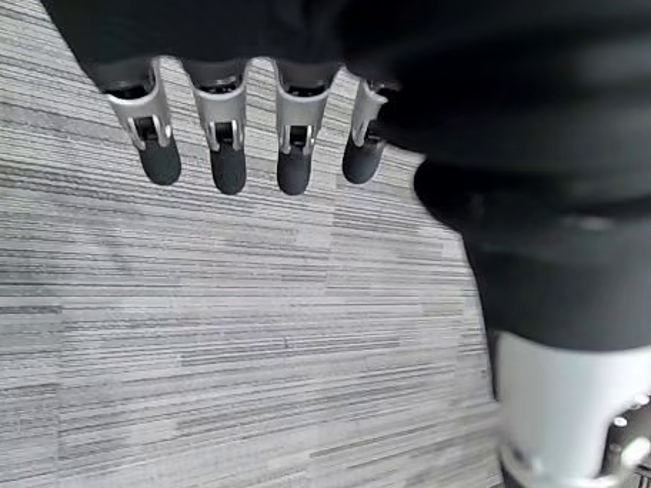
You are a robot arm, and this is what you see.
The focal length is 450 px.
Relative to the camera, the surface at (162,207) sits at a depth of 61.9cm.
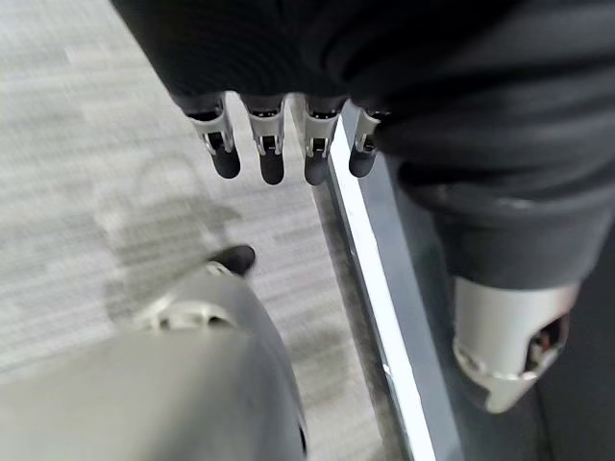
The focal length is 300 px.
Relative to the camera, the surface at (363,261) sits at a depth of 54.9cm.
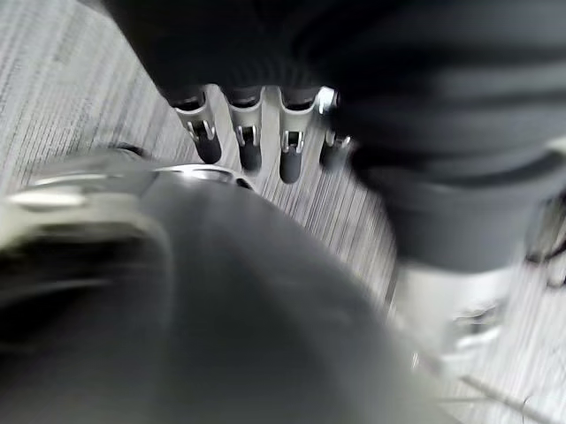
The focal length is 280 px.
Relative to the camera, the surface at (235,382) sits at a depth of 8.7cm.
